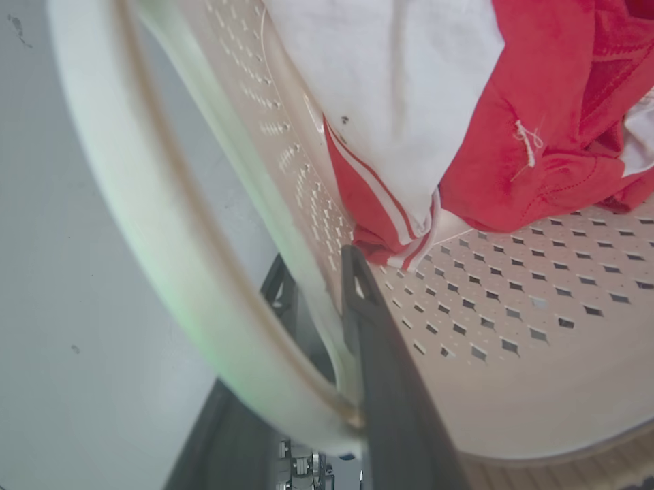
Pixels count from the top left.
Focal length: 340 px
1. i need the depth for the spot at column 5, row 266
No need to be exact. Reply in plain English.
The spot at column 5, row 266 has a depth from the camera of 425 mm.
2. i need the depth for the spot at column 90, row 394
No need to be exact. Reply in plain English.
The spot at column 90, row 394 has a depth from the camera of 484 mm.
3. i need the depth for the spot at column 516, row 64
No need to be exact. Reply in plain English.
The spot at column 516, row 64 has a depth from the camera of 159 mm.
4. i need the depth for the spot at column 442, row 135
No need to be exact. Reply in plain English.
The spot at column 442, row 135 has a depth from the camera of 178 mm.
5. i need the depth for the spot at column 579, row 120
No need to be exact. Reply in plain English.
The spot at column 579, row 120 has a depth from the camera of 178 mm.
6. i need the depth for the spot at column 0, row 42
No need to be exact. Reply in plain English.
The spot at column 0, row 42 has a depth from the camera of 361 mm.
7. The spot at column 0, row 42 from the spot at column 5, row 266, distance? No need to be exact. Reply in plain English.
The actual distance between the spot at column 0, row 42 and the spot at column 5, row 266 is close to 274 mm.
8. How much distance separates the camera from the spot at column 40, row 51? No need to be exact. Reply in plain English.
Along the camera's viewing axis, the spot at column 40, row 51 is 364 mm out.
